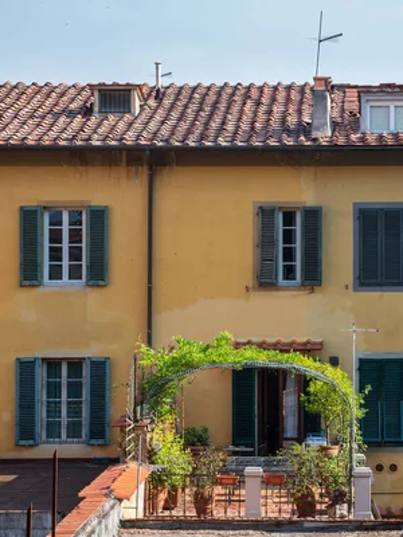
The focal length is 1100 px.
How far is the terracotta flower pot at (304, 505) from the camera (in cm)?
1503.9
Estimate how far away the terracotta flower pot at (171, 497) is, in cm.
1575.8
